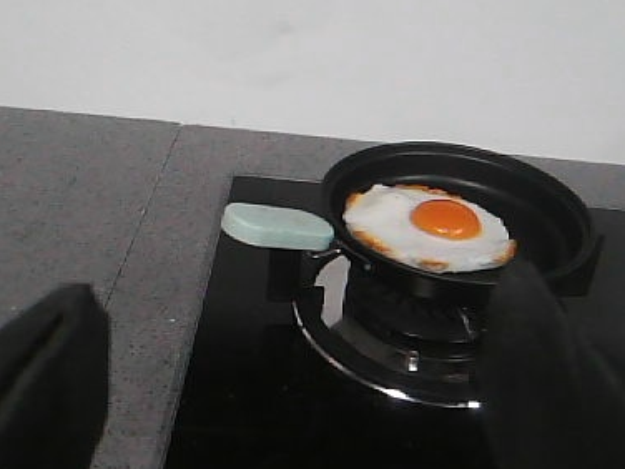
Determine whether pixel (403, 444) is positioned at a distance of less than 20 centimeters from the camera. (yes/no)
no
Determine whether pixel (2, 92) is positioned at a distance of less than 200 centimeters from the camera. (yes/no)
yes
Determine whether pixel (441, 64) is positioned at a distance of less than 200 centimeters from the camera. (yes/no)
yes
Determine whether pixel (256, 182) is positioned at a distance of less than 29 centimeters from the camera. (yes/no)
no
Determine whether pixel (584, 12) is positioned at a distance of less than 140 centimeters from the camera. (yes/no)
yes
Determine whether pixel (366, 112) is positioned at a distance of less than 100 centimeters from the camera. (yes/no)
yes
